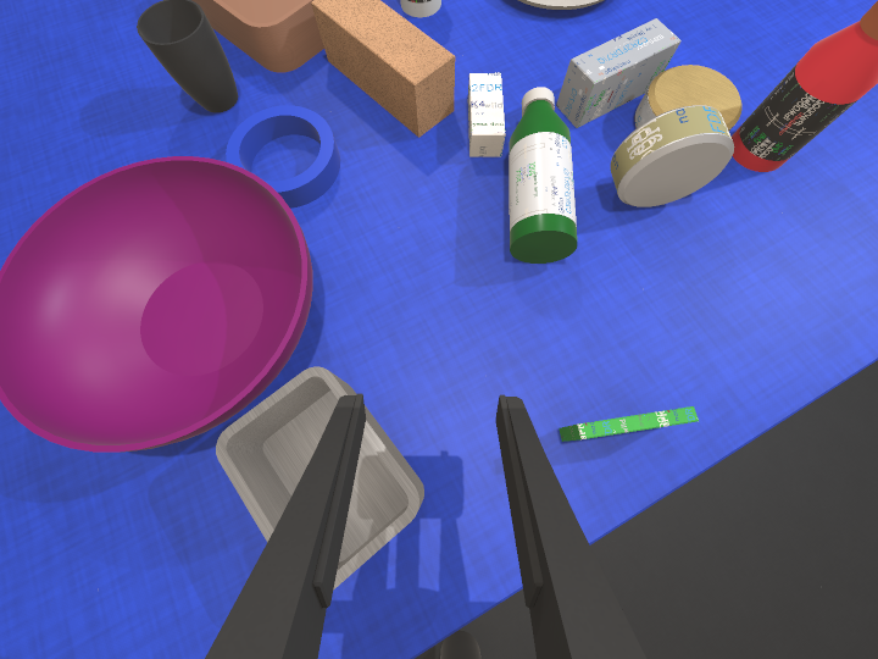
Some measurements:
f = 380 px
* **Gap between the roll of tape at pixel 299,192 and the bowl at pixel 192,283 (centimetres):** 1.8 centimeters
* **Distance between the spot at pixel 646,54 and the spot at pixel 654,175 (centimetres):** 13.3 centimeters
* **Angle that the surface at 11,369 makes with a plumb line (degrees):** 9 deg
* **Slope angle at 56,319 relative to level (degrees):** 51 deg
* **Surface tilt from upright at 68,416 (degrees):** 25 deg
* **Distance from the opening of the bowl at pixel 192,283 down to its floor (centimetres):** 6.3 centimeters
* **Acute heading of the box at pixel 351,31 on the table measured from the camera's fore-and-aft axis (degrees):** 41 deg
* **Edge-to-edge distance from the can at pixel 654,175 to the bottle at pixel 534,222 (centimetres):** 3.3 centimeters
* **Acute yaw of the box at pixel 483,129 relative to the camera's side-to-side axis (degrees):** 90 deg
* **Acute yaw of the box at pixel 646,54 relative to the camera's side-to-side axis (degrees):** 31 deg
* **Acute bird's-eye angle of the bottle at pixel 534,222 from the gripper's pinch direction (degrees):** 88 deg
